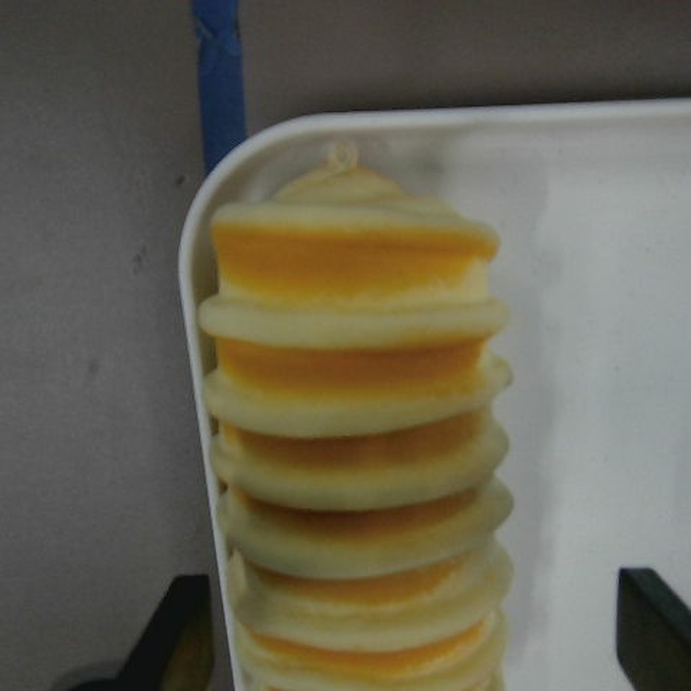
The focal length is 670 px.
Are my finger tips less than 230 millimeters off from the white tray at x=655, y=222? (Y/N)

Y

